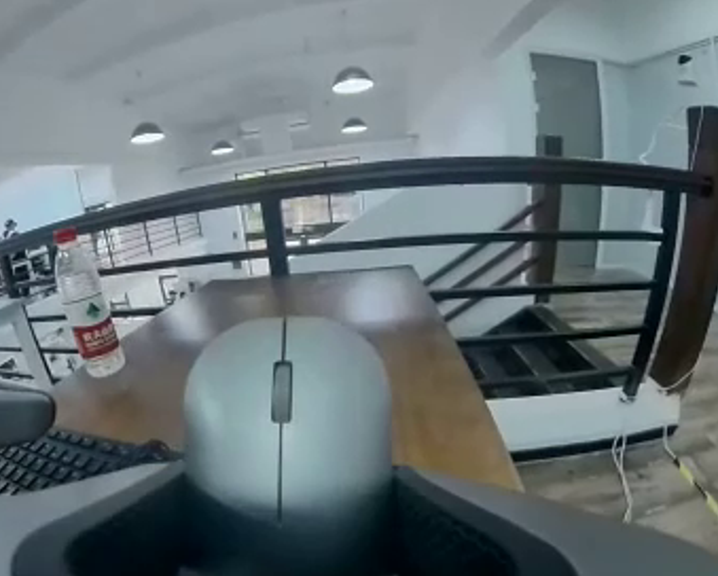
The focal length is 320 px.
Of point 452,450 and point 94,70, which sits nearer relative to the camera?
point 452,450

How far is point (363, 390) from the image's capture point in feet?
0.287

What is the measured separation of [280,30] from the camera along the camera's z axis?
393.4cm

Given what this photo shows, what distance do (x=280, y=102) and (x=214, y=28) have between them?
81.75 inches

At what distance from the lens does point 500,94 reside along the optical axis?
3.062 metres

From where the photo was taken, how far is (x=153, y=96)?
14.738ft

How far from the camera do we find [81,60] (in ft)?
9.813

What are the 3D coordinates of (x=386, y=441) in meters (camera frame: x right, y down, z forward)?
(0.009, 0.043, 0.085)

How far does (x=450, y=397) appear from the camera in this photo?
0.335 meters

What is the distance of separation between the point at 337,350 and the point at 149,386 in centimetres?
39.5

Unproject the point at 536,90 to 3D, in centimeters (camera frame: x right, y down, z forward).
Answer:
(198.3, -212.7, 312.3)

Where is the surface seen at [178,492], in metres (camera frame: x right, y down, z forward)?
(-0.046, 0.054, 0.066)

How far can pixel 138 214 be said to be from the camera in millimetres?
920

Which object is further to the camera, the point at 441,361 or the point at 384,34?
the point at 384,34

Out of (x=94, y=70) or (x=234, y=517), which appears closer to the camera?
(x=234, y=517)

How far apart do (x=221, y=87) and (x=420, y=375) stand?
6.219 metres

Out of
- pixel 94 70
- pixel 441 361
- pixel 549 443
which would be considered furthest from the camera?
pixel 94 70

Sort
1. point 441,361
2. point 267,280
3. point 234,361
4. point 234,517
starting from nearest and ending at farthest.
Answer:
point 234,517 < point 234,361 < point 441,361 < point 267,280

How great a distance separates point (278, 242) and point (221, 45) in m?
4.872

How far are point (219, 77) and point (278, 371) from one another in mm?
6171

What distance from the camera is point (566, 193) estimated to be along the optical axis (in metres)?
3.366

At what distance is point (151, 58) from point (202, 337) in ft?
17.962

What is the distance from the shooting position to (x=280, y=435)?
7.2 cm
